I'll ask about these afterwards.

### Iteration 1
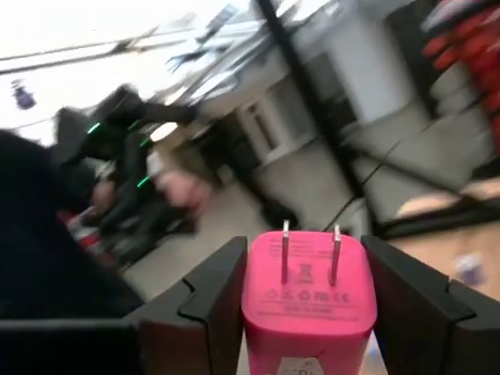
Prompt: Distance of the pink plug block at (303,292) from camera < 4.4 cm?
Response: No

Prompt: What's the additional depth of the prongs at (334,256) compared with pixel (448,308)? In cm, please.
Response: About 3.0 cm

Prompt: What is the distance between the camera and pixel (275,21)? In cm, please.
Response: About 66.3 cm


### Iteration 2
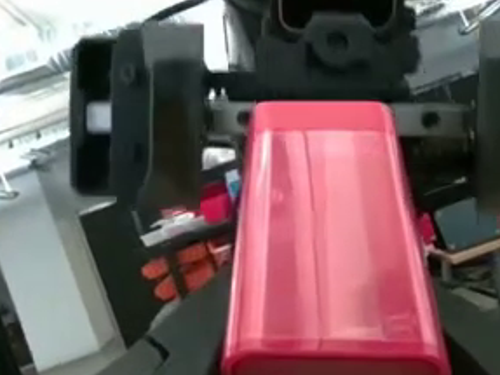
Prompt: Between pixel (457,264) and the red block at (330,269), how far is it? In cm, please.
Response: About 252.1 cm

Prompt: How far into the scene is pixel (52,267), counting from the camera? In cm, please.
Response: About 505.0 cm

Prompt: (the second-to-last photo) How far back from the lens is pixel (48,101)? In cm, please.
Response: About 353.8 cm


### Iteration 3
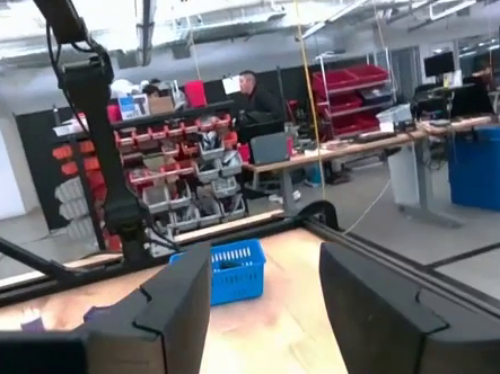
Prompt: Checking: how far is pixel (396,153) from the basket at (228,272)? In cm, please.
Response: About 308.3 cm

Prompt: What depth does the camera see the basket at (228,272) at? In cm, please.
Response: About 52.5 cm

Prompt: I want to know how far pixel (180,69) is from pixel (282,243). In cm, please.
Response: About 452.5 cm

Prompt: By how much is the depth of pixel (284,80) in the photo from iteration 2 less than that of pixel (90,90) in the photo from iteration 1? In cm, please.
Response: 356.5 cm

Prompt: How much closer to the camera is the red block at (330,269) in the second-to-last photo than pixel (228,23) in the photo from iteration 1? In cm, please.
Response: 414.6 cm


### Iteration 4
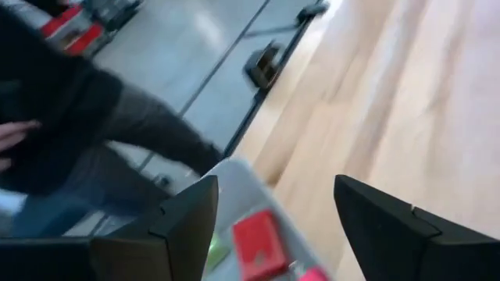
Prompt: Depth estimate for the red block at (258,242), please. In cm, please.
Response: About 23.5 cm

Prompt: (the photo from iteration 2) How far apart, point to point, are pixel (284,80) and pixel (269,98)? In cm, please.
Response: About 0.9 cm

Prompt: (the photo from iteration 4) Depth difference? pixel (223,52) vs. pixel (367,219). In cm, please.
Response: About 227.6 cm

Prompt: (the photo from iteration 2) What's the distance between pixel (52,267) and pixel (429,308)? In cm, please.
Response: About 533.4 cm

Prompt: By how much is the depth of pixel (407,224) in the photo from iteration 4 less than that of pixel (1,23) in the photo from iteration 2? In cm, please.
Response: 368.3 cm

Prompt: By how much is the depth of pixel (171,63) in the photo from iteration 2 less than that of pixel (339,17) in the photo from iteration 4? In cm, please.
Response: 26.0 cm

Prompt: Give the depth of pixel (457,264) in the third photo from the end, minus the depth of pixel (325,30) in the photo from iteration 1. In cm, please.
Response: -285.7 cm

